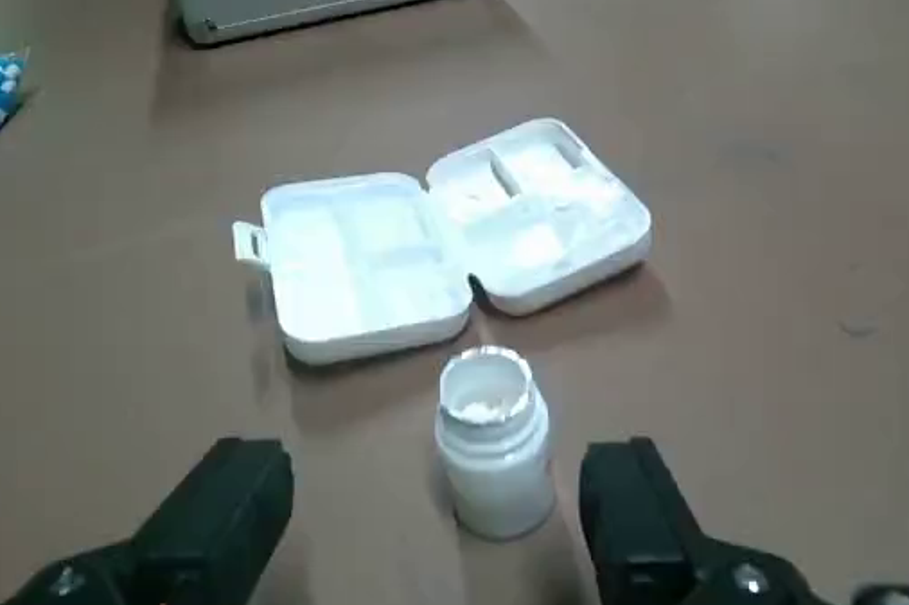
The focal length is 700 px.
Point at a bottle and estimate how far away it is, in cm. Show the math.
Location: (494, 410)
Endpoints: (438, 447), (547, 439)
Size in pixels = sqrt((547 - 438)^2 + (447 - 439)^2) = 109 px
Physical size: about 3.0 cm
Depth = focal length * physical size / size in pixels = 700 * 3.0 / 109 = 19.3 cm
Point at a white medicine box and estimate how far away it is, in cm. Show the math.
Location: (370, 257)
Endpoints: (273, 285), (632, 193)
Size in pixels = sqrt((632 - 273)^2 + (285 - 193)^2) = 371 px
Physical size: about 15.2 cm
Depth = focal length * physical size / size in pixels = 700 * 15.2 / 371 = 28.7 cm
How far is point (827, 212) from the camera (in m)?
0.315
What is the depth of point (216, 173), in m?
0.396
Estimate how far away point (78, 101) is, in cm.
49.3
